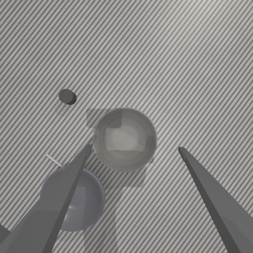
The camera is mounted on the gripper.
In this image, how far are the gripper's fingertips from the cap? Give it in inches. Leave out the unit.
9
For alignment with the bowl @ <124, 139>, is a left correction of the hand required?
Yes.
How much approach distance remains between the fingertips and the bowl @ <124, 139>? Give it in inches. Leave out the unit.
5
